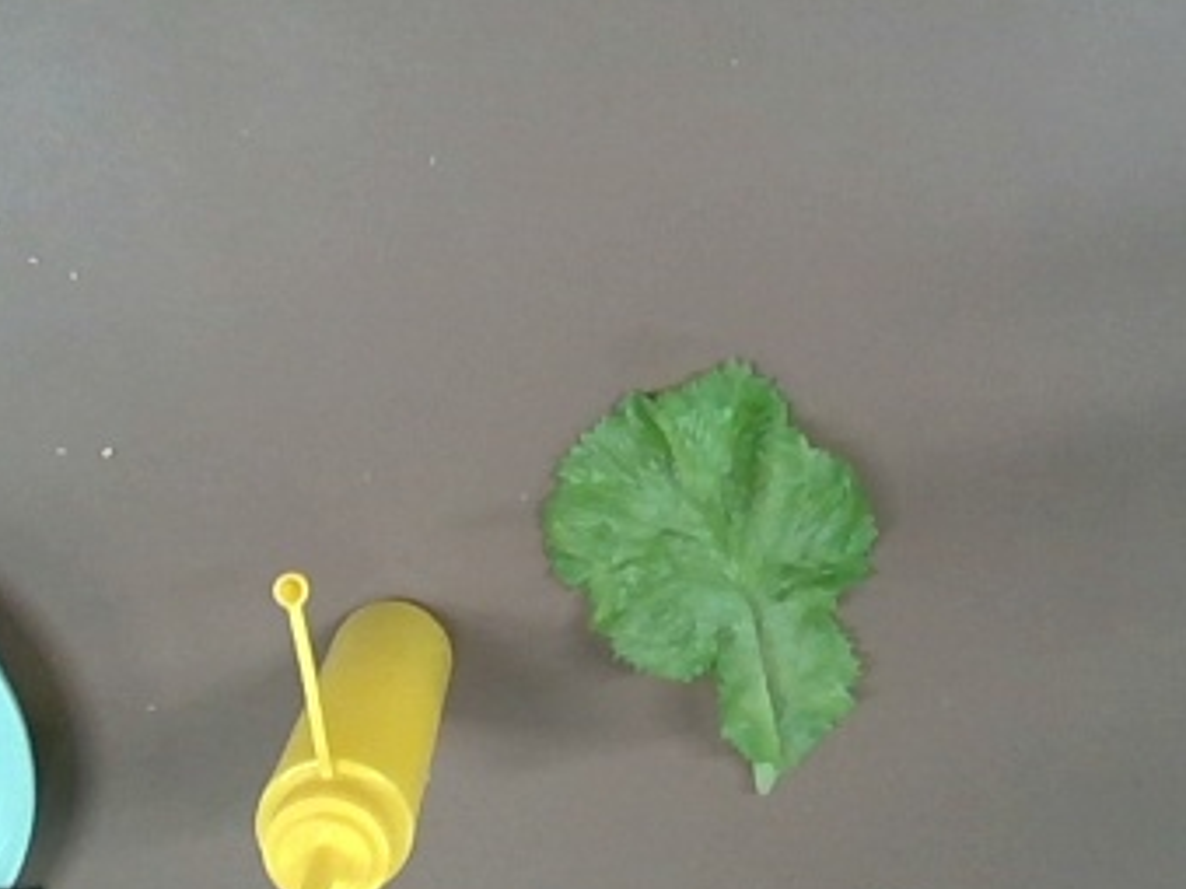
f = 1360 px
Is the lettuce leaf too wide relative to a 3 in gripper opening? Yes or no?
=> Yes.
The yellow squeeze bottle: which way does the lettuce leaf have to move to get there, right or left?
=> Left.
Which direction in the image, down or up, should the lettuce leaf be moved toward the yellow squeeze bottle?
=> Down.
